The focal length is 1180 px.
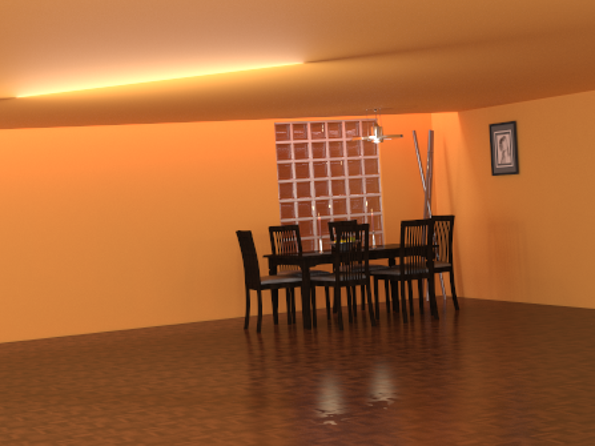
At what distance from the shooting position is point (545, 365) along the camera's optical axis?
6.84 meters

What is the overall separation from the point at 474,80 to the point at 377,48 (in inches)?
90.2

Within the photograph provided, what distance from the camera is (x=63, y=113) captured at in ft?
26.3

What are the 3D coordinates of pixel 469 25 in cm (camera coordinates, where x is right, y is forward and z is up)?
(71, 501, 82)

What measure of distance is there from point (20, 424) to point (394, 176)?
6051 millimetres

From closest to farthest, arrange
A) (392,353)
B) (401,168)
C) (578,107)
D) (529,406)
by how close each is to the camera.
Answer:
(529,406) → (392,353) → (578,107) → (401,168)

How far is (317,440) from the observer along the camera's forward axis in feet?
16.7

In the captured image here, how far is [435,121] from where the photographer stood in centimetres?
1136

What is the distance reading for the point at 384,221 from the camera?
36.7 ft

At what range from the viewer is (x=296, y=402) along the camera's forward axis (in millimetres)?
6036

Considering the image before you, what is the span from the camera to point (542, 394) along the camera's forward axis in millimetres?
5923

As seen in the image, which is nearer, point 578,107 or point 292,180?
point 578,107

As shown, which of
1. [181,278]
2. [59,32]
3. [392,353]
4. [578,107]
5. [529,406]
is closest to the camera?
[59,32]

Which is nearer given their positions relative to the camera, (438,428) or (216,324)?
(438,428)

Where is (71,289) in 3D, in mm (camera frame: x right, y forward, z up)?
(-1895, 9763, -557)

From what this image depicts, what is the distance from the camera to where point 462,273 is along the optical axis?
11.1 metres

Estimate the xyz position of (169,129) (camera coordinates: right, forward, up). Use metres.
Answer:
(-1.11, 10.18, 0.81)

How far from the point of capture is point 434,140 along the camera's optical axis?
1140 cm

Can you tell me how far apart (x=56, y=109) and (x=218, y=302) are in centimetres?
323

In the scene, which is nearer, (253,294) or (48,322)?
(48,322)

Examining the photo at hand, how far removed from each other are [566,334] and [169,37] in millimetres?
4403

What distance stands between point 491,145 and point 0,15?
7.28 metres

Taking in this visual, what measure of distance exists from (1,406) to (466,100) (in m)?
4.79
